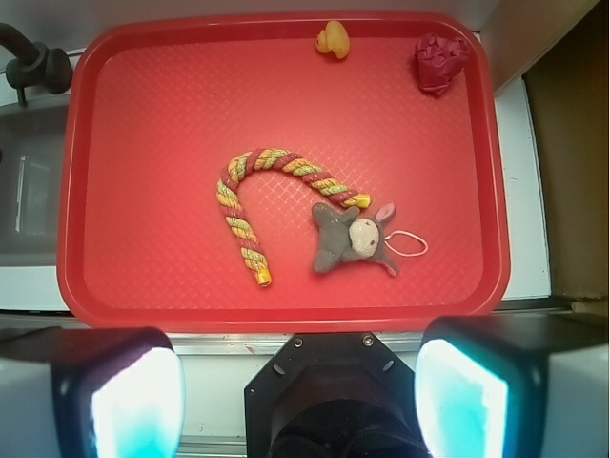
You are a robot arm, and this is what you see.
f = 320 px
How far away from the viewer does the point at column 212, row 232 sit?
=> about 28.9 centimeters
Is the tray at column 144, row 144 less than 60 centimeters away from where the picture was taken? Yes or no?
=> yes
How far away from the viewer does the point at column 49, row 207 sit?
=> about 29.7 centimeters
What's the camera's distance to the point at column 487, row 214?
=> about 28.2 centimeters
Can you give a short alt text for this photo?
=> Plush toy, twisted rope and small items on a red tray
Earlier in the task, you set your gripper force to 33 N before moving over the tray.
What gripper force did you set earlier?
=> 33 N
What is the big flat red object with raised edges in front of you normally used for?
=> Carrying or holding items
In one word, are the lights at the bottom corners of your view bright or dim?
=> Bright
